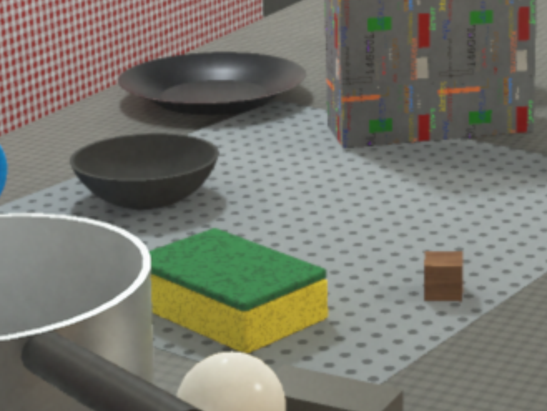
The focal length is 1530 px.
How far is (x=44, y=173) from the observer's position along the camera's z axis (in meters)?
1.250

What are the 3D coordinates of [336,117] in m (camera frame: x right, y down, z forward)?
(0.053, -0.075, 1.294)

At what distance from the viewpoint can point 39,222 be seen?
0.893 m

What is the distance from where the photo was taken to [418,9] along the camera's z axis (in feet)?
4.100

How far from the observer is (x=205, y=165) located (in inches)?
45.21

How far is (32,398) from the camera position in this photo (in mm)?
756

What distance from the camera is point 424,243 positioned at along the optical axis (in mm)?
1078

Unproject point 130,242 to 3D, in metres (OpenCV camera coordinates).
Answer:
(-0.078, 0.020, 0.854)

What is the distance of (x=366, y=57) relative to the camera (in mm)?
1256

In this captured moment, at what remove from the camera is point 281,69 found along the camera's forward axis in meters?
1.459

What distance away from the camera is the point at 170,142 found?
1221 millimetres

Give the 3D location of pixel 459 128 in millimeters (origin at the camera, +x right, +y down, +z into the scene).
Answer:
(158, -65, 1293)
